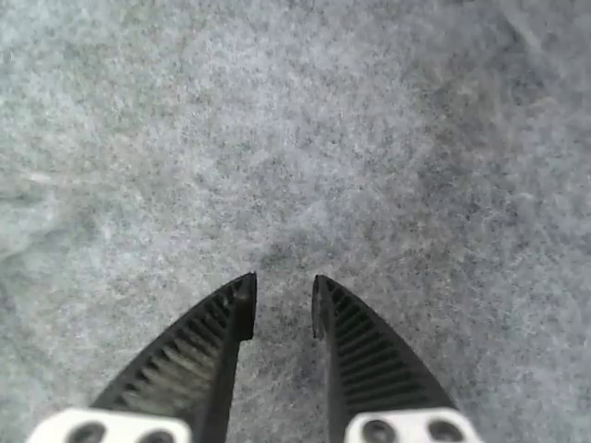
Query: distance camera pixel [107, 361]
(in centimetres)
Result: 13.1 centimetres.
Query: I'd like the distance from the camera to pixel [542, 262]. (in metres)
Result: 0.148 metres.
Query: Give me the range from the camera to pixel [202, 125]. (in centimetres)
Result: 14.0 centimetres.
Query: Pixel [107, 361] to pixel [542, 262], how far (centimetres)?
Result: 15.0 centimetres.
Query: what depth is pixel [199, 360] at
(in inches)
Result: 3.7 inches.
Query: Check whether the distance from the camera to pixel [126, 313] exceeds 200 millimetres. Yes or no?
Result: No.
